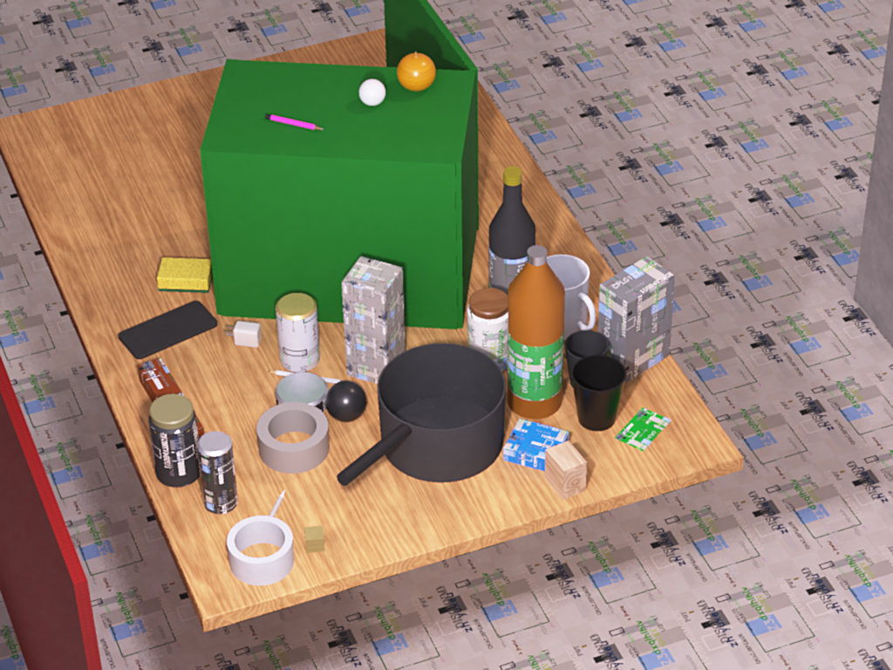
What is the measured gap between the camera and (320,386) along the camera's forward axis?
12.552ft

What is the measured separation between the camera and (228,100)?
3.881 meters

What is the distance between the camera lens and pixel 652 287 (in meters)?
3.785

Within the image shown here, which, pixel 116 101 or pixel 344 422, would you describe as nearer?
pixel 344 422

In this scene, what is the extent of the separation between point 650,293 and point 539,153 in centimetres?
209.9

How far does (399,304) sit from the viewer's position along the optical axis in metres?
3.823

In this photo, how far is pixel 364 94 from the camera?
384.0 centimetres

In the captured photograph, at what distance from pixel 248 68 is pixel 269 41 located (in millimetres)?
2303

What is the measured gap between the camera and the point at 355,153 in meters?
3.771

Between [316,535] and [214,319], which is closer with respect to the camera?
[316,535]

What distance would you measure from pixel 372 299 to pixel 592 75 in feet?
8.064

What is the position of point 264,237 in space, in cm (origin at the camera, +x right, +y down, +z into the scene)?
(-29.6, -15.8, 388.7)

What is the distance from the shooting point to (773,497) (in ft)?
16.281

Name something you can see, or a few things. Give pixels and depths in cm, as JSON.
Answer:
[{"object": "jar", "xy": [174, 440], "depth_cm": 363.6}, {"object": "box", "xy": [532, 443], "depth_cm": 373.1}]

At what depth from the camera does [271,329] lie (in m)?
3.984

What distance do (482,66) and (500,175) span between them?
6.177ft

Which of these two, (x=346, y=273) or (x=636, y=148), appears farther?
(x=636, y=148)

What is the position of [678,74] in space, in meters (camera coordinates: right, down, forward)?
(0.593, -0.664, 6.089)
